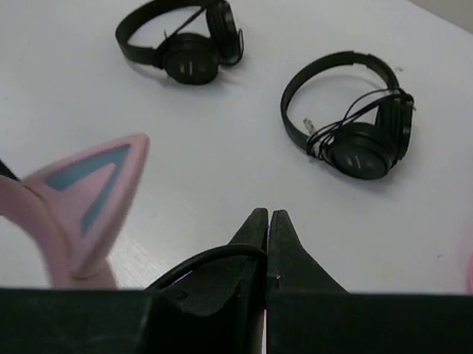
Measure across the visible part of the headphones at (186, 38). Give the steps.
Physical span ~ 13.2 cm
Opposite edges: (137, 63), (233, 15)
Apparent span = sqrt((233 - 137)**2 + (63 - 15)**2) = 107 px
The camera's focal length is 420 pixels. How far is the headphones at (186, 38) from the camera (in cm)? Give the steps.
Depth = focal length * physical span / apparent span = 420 * 13.2 / 107 = 51.8 cm
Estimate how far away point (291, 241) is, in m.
0.109
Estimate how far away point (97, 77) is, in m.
0.526
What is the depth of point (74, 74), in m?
0.526
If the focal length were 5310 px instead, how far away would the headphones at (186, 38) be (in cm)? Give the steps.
Depth = focal length * physical span / apparent span = 5310 * 13.2 / 107 = 655.1 cm
